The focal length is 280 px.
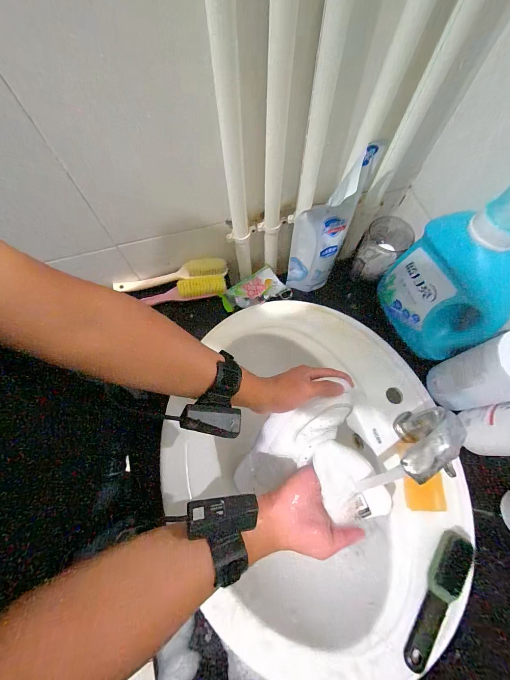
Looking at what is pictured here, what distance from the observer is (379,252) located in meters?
0.492

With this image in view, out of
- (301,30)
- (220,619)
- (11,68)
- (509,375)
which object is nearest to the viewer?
(11,68)

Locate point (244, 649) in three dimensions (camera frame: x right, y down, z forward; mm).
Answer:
(-14, 401, 368)

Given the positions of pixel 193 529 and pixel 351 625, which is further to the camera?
pixel 351 625

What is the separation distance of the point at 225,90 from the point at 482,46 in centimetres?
30.6

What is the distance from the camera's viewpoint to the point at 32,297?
0.223m

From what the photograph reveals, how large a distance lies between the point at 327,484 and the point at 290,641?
20.4 centimetres

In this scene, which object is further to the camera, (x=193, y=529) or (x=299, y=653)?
(x=299, y=653)

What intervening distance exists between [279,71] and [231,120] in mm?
126

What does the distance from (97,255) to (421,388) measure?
58.3 centimetres

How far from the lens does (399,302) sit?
486mm

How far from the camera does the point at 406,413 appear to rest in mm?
457

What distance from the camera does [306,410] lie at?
38.9cm

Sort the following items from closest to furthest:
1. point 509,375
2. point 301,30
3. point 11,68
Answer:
1. point 11,68
2. point 301,30
3. point 509,375

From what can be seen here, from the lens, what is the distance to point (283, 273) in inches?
22.37

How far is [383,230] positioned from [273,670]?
68.0 centimetres

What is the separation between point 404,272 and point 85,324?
1.481 feet

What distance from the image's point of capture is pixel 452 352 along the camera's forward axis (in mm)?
452

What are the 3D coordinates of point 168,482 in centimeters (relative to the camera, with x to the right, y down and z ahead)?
(-13.2, 21.8, 43.4)

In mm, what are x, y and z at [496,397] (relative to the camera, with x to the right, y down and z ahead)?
(323, 76, 379)

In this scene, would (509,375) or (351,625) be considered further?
(351,625)

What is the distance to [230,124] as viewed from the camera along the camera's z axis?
44.0cm

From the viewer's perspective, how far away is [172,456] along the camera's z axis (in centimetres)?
44.7
